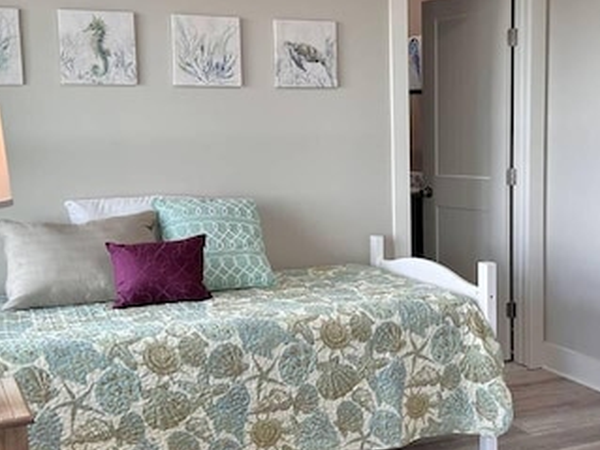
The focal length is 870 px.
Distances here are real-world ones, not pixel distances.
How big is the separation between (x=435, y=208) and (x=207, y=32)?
6.54ft

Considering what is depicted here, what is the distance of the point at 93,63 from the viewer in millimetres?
3734

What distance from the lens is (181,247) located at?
3436 millimetres

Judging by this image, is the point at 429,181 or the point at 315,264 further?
the point at 429,181

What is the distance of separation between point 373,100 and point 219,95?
771 mm

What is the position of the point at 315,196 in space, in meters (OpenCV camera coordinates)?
(0.08, -0.13, 4.17)

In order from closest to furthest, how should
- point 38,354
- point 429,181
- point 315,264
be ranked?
point 38,354, point 315,264, point 429,181

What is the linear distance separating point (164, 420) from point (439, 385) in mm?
1066

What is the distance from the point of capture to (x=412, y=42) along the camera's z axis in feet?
19.5

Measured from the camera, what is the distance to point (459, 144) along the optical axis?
498 centimetres

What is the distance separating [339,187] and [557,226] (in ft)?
4.01

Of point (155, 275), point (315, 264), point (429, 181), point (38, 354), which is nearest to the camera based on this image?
point (38, 354)

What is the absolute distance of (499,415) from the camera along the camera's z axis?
3.28m

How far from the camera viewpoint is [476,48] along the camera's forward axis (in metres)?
4.76

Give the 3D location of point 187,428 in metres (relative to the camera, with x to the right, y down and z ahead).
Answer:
(-0.38, 0.69, 2.97)

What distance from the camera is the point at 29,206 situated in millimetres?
3702

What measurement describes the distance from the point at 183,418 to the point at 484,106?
8.58ft

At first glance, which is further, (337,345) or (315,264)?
(315,264)

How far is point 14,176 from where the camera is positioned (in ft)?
12.1

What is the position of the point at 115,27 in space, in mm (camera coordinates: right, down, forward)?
(-769, -831, 3751)

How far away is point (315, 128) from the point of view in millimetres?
4140

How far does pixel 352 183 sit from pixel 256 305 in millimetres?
1165

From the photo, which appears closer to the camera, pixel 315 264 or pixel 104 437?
pixel 104 437
